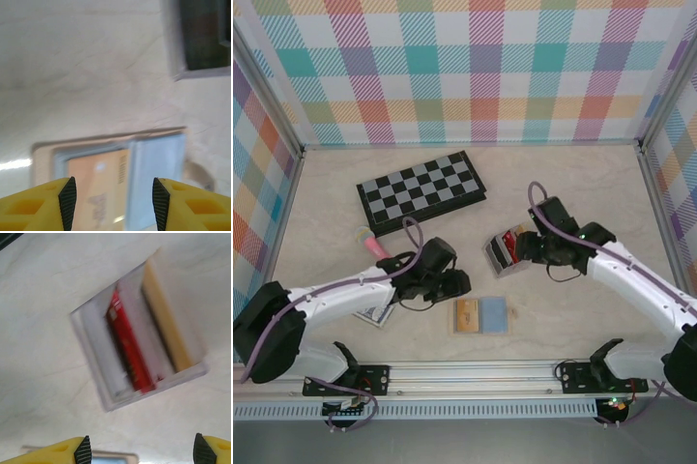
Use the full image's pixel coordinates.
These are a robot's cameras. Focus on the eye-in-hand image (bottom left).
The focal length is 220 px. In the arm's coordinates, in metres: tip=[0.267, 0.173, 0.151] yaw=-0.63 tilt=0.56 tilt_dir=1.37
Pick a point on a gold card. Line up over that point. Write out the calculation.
Gold card: at (166, 326)
Where the gripper would land: (175, 404)
Error right in the picture ≈ 0.000 m
Error up in the picture ≈ 0.069 m
Picture right, in the arm's axes = (cos(yaw), sin(yaw)) = (cos(-0.63), sin(-0.63)) = (0.808, -0.589)
Picture up, in the arm's axes = (-sin(yaw), cos(yaw)) = (0.589, 0.808)
Move = error right × picture right + error up × picture up = 0.000 × (0.808, -0.589) + 0.069 × (0.589, 0.808) = (0.041, 0.056) m
Target = tip + move = (0.267, 0.173) + (0.041, 0.056) = (0.308, 0.229) m
Distance to move = √(0.041² + 0.056²) = 0.069 m
Lined up to begin with (within 0.02 m)? 0.069 ≥ 0.02, so no
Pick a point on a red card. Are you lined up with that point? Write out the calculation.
Red card: at (127, 351)
Where the gripper would land: (175, 404)
Error right in the picture ≈ -0.037 m
Error up in the picture ≈ 0.052 m
Picture right, in the arm's axes = (cos(yaw), sin(yaw)) = (cos(-0.63), sin(-0.63)) = (0.808, -0.589)
Picture up, in the arm's axes = (-sin(yaw), cos(yaw)) = (0.589, 0.808)
Move = error right × picture right + error up × picture up = -0.037 × (0.808, -0.589) + 0.052 × (0.589, 0.808) = (0.001, 0.064) m
Target = tip + move = (0.267, 0.173) + (0.001, 0.064) = (0.268, 0.237) m
Distance to move = √(0.001² + 0.064²) = 0.064 m
Lined up (within 0.02 m)? 0.064 ≥ 0.02, so no
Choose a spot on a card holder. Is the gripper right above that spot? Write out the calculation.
Card holder: at (97, 351)
Where the gripper would land: (175, 404)
Error right in the picture ≈ -0.089 m
Error up in the picture ≈ 0.059 m
Picture right, in the arm's axes = (cos(yaw), sin(yaw)) = (cos(-0.63), sin(-0.63)) = (0.808, -0.589)
Picture up, in the arm's axes = (-sin(yaw), cos(yaw)) = (0.589, 0.808)
Move = error right × picture right + error up × picture up = -0.089 × (0.808, -0.589) + 0.059 × (0.589, 0.808) = (-0.037, 0.100) m
Target = tip + move = (0.267, 0.173) + (-0.037, 0.100) = (0.230, 0.273) m
Distance to move = √((-0.037)² + 0.100²) = 0.107 m
Lined up (within 0.02 m)? 0.107 ≥ 0.02, so no
